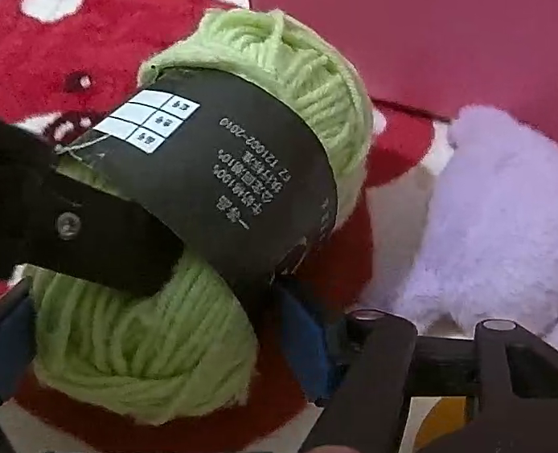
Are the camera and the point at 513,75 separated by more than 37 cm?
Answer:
no
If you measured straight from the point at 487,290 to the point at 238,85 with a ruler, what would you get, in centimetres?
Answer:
9.4
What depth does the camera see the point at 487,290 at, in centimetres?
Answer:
16.7
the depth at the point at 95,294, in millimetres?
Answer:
123
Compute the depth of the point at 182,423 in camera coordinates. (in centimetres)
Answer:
16.6
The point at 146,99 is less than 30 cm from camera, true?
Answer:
yes
